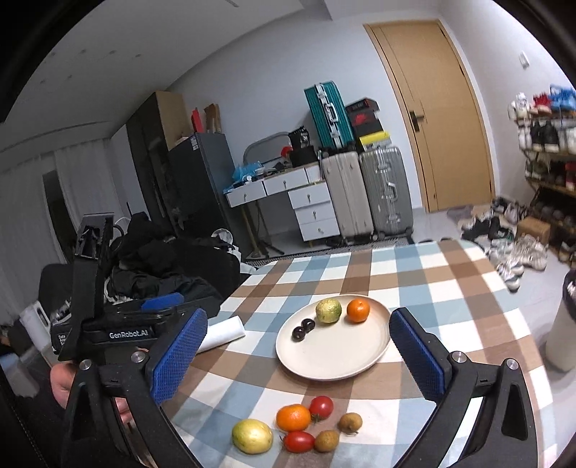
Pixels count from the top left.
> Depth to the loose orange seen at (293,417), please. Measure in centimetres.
22.0 centimetres
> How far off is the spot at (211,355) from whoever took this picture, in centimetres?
42.8 centimetres
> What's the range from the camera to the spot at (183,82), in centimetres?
267.8 centimetres
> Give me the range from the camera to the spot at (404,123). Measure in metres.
2.350 metres
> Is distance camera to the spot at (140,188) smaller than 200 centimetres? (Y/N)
N
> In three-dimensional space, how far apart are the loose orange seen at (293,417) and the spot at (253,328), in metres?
0.295 metres
